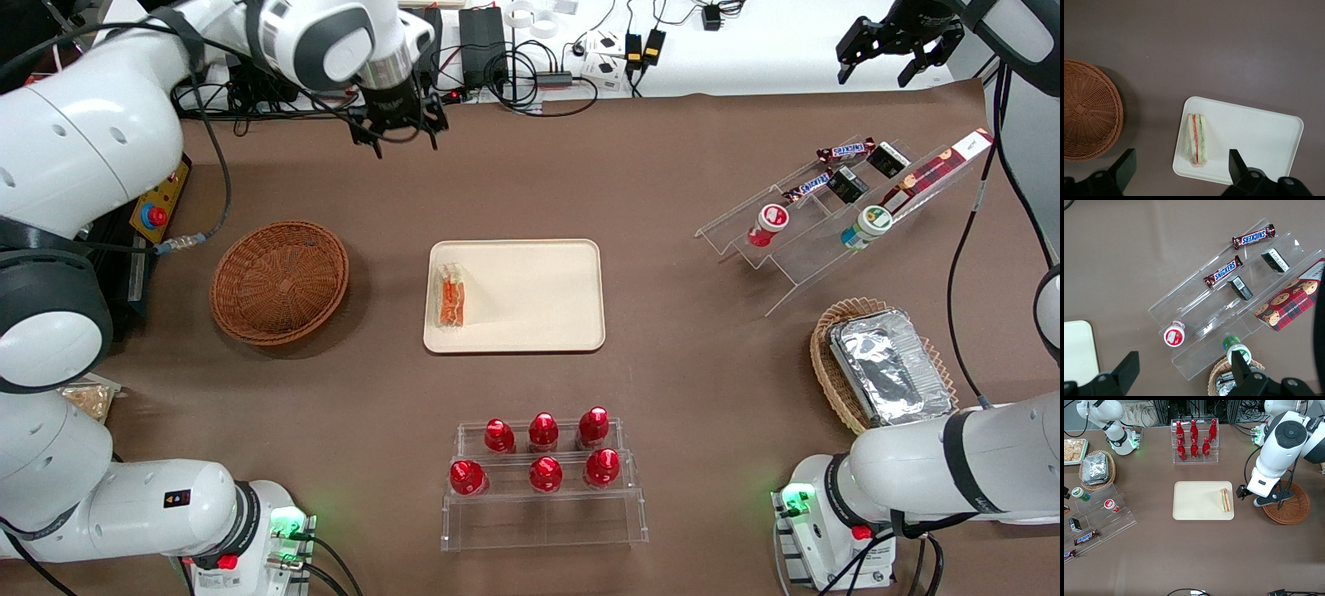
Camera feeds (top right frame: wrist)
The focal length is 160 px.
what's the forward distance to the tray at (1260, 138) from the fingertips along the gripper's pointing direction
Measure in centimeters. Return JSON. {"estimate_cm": 32.1}
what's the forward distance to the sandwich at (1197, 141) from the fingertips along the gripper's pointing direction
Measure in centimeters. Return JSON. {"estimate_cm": 25.8}
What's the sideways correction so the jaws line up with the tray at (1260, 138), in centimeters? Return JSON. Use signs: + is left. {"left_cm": -22.0}
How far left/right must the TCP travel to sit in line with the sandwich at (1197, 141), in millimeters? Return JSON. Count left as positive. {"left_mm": -19}
